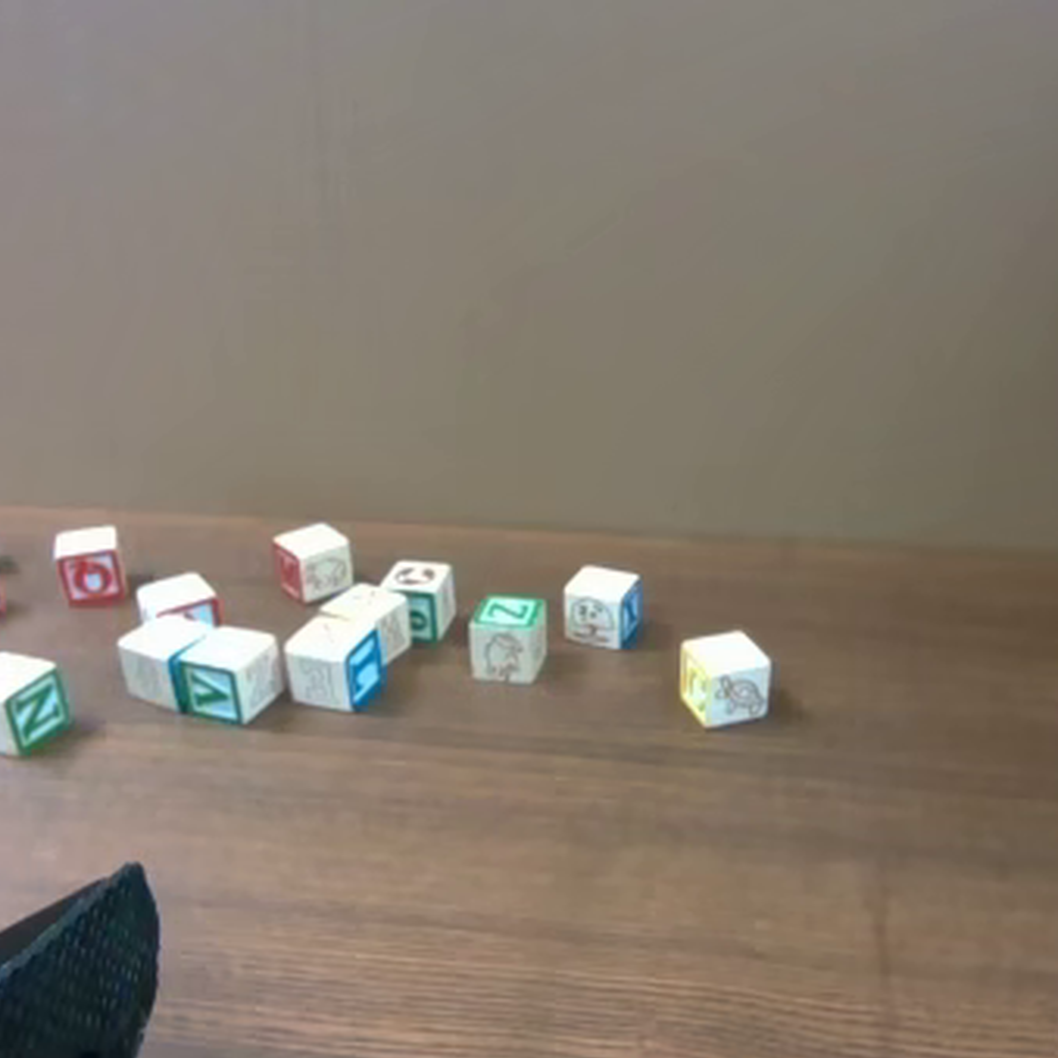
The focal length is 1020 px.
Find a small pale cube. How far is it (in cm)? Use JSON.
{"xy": [728, 669], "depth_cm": 44.1}
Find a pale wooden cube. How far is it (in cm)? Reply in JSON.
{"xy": [7, 697], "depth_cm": 40.8}
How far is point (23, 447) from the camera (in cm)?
64.5
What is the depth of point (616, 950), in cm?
33.2
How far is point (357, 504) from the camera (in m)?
0.647
